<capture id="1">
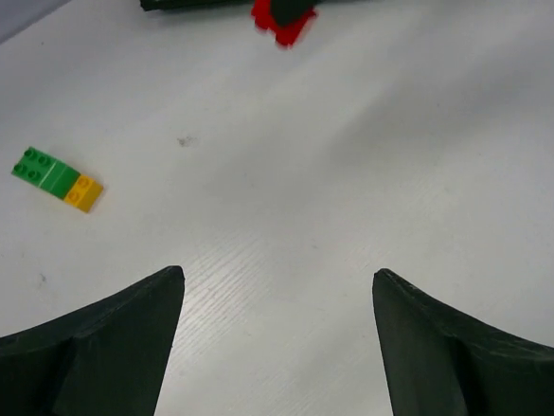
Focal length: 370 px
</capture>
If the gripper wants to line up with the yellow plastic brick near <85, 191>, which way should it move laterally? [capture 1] left
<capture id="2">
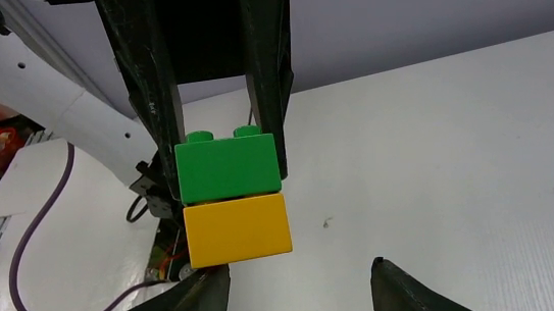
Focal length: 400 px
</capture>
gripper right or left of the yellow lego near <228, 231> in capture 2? right
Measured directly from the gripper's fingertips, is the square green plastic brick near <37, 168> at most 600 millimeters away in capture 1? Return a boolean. true
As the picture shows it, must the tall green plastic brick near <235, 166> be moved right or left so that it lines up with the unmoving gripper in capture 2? right
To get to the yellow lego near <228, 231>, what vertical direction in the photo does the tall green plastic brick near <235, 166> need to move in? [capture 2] down
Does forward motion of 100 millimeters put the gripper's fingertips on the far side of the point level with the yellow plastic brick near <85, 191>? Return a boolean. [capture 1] false
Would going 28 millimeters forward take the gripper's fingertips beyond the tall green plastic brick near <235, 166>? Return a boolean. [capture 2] true
